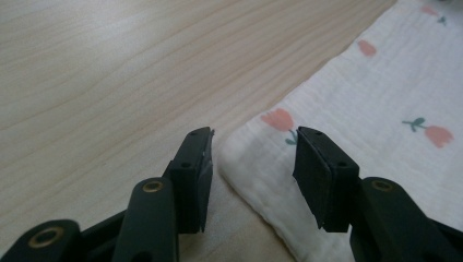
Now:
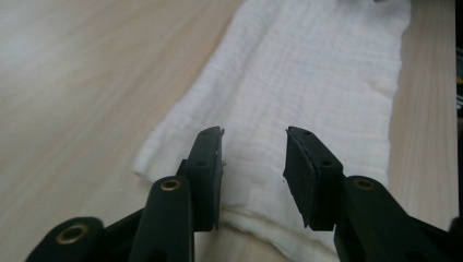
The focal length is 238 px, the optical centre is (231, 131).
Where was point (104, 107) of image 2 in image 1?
hidden
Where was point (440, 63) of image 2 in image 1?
out of view
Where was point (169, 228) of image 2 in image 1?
on the gripper
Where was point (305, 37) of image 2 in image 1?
out of view
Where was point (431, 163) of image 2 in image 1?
out of view
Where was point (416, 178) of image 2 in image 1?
out of view
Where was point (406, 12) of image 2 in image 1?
out of view
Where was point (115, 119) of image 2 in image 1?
hidden
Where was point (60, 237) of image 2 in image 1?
on the gripper
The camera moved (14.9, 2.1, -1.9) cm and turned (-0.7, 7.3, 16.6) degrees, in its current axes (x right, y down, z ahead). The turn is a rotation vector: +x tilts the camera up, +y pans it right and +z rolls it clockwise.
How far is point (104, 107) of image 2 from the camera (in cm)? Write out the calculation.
Same point in image 1: hidden, so can't triangulate
Depth ≈ 15.1 cm
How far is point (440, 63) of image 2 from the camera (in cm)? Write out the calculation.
Same point in image 1: out of view, so can't triangulate
Depth ≈ 21.1 cm
